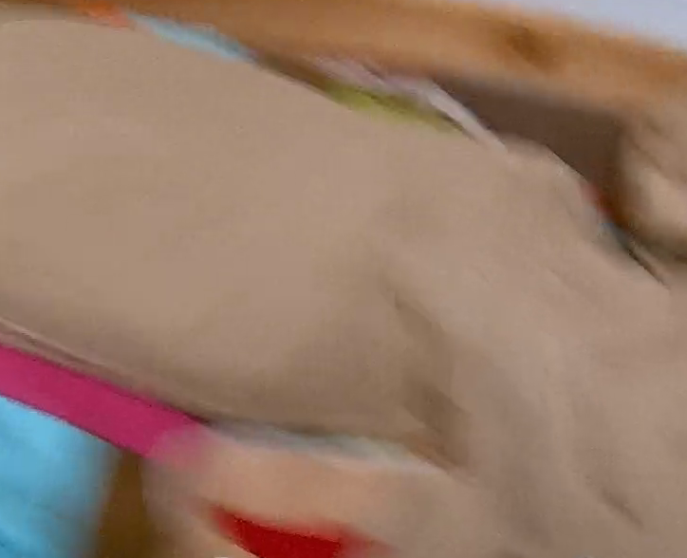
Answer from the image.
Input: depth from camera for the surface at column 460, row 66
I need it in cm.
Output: Approx. 51.2 centimeters
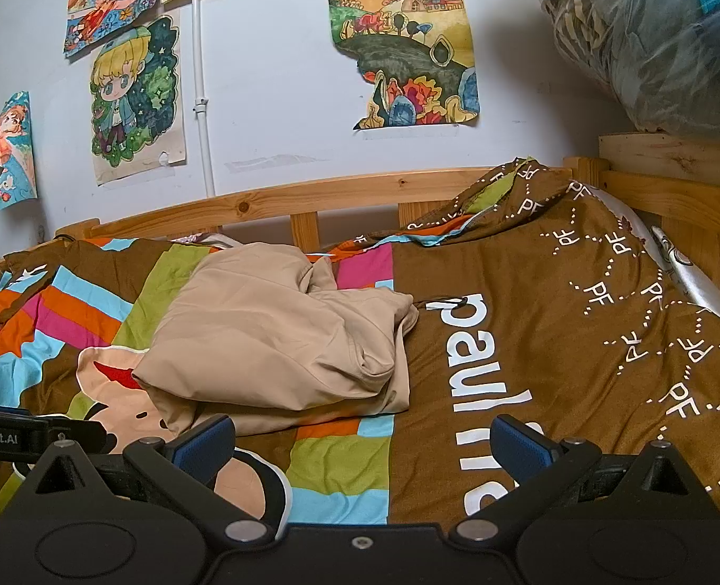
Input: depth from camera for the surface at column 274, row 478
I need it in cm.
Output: Approx. 27.7 centimeters
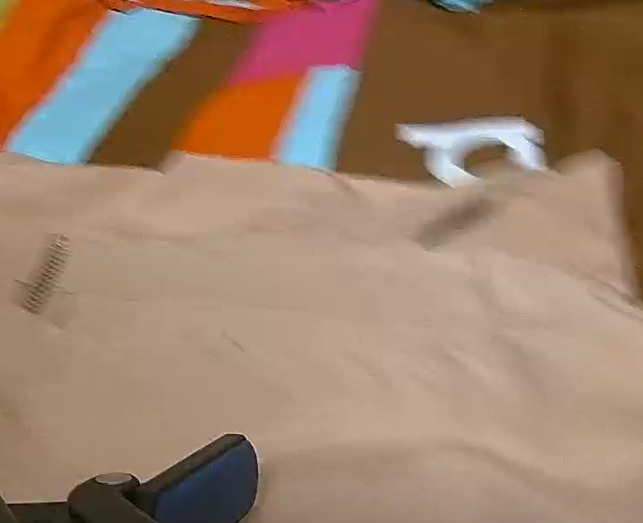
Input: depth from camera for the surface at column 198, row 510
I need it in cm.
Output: Approx. 11.4 centimeters
